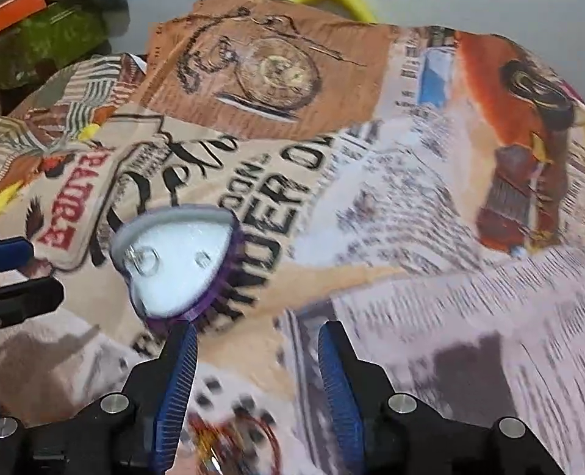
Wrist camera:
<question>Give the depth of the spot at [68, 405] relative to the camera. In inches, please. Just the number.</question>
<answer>8.1</answer>
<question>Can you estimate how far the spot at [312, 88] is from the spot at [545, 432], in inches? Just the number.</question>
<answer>20.4</answer>
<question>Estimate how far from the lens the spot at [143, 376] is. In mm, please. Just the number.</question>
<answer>82</answer>
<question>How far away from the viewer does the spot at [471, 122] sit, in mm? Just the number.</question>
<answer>467</answer>
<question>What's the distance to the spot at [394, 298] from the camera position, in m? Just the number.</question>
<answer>0.228</answer>
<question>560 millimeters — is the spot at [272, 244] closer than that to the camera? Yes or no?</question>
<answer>Yes</answer>
